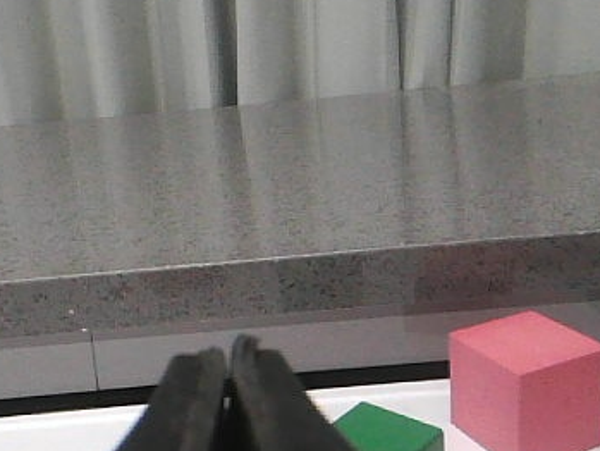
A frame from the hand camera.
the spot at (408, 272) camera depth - 547 millimeters
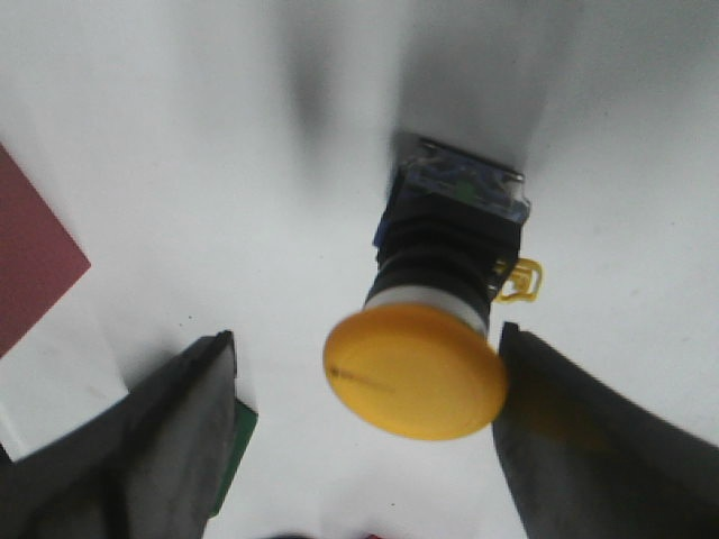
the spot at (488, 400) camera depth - 109 millimeters
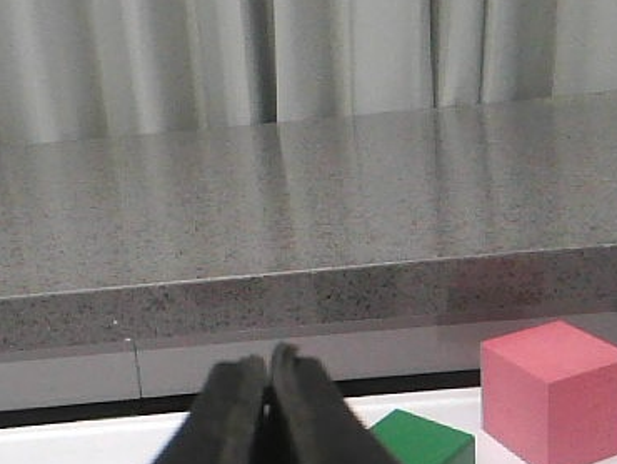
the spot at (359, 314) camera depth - 552 millimeters
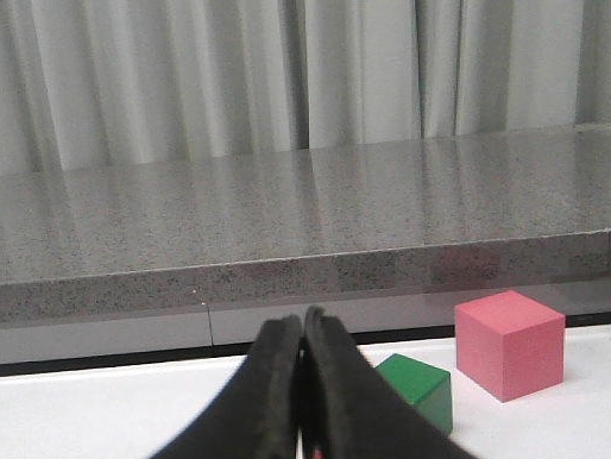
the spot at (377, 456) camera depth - 69 millimeters
